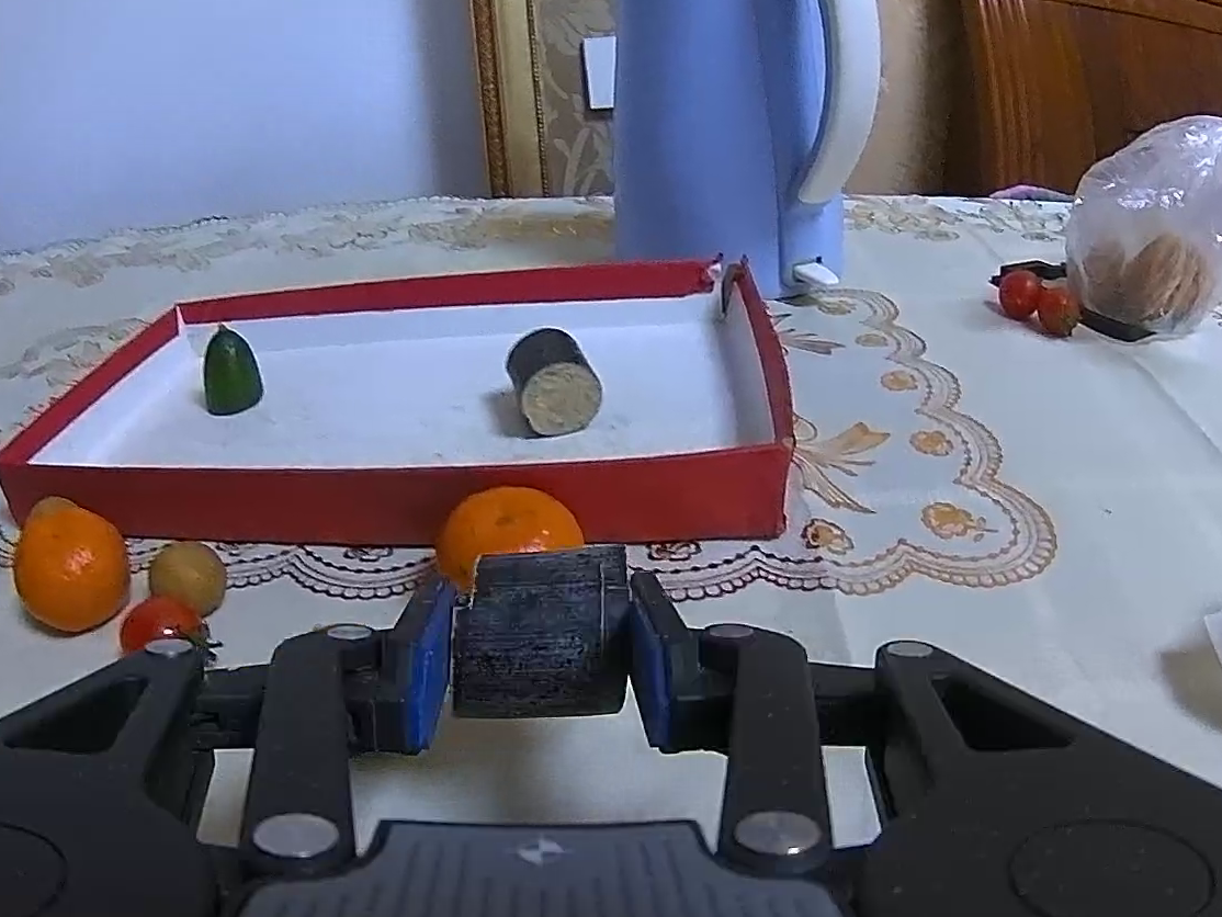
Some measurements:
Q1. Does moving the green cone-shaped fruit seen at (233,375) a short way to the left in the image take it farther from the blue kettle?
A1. yes

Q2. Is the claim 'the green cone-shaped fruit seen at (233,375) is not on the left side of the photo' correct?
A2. no

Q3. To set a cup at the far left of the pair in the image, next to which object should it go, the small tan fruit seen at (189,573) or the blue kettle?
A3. the small tan fruit

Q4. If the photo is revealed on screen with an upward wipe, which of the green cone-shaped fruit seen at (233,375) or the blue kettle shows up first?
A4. the green cone-shaped fruit

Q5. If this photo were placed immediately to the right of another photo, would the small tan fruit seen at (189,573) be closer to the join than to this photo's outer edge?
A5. yes

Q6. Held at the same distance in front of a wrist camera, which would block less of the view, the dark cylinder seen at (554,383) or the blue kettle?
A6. the dark cylinder

